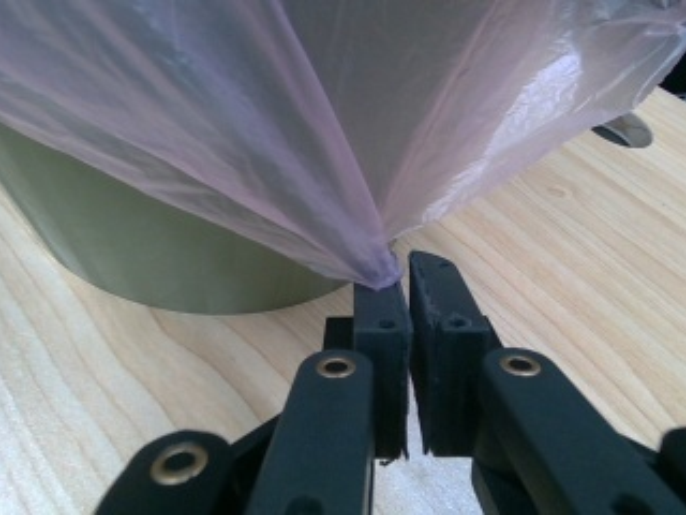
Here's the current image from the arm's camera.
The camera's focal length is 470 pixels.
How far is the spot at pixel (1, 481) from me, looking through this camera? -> 4.8 in or so.
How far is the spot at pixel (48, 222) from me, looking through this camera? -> 5.4 in or so.
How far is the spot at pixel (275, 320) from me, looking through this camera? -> 6.4 in or so.
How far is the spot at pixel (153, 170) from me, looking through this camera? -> 3.6 in or so.
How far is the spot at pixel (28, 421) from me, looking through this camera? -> 5.2 in or so.
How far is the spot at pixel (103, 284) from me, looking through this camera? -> 6.2 in or so.
